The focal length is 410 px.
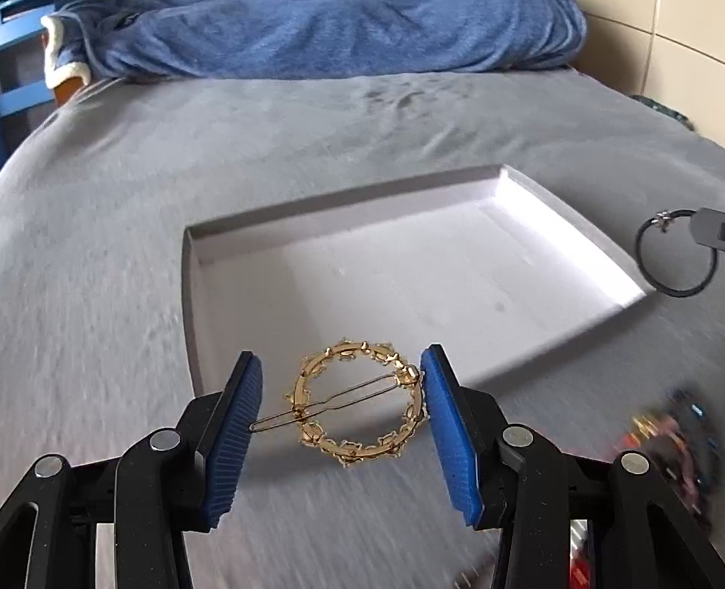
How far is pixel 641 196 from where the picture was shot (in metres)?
0.41

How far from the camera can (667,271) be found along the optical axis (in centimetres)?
30.3

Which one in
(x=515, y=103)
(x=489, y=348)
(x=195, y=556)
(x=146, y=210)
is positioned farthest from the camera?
(x=515, y=103)

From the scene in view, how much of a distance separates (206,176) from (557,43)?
917 mm

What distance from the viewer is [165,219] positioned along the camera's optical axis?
350mm

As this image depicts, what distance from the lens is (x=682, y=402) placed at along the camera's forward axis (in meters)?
0.20

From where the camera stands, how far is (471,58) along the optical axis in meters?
0.83

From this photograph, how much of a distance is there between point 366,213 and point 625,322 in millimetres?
217

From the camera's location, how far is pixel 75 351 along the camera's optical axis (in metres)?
0.23

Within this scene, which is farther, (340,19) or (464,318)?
(340,19)

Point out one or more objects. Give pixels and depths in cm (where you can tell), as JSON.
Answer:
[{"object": "thin black hair tie", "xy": [675, 255]}, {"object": "grey bed", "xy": [75, 251], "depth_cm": 30.8}, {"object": "gold wreath hair clip", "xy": [356, 402], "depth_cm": 21.5}, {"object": "shallow white tray", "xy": [203, 299]}, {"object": "blue blanket", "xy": [343, 10], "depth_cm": 77.7}]

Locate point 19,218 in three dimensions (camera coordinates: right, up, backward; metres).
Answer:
(-0.380, 0.075, -0.334)

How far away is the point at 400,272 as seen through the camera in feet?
0.98

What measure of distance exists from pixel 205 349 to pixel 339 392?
0.08 metres

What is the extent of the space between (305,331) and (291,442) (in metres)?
0.08

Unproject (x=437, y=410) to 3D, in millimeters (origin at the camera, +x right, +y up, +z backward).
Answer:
(19, -30, -102)

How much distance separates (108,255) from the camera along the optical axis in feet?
1.00
